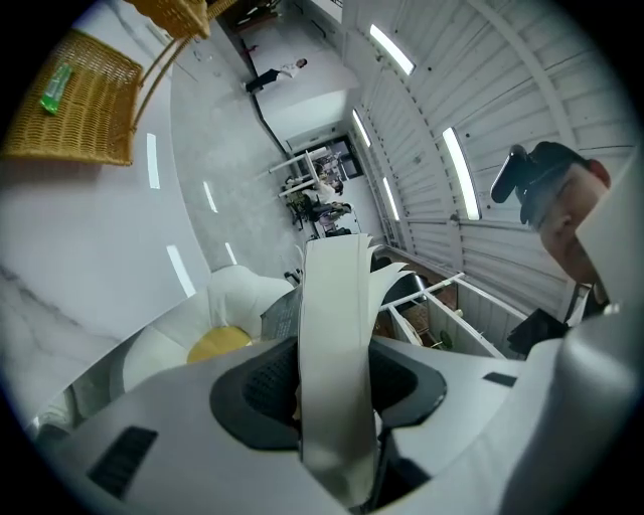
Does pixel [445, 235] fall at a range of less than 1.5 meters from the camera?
No.
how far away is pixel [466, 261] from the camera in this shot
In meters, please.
Approximately 2.43 meters.
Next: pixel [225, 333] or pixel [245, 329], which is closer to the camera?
Pixel [225, 333] is the nearer one.
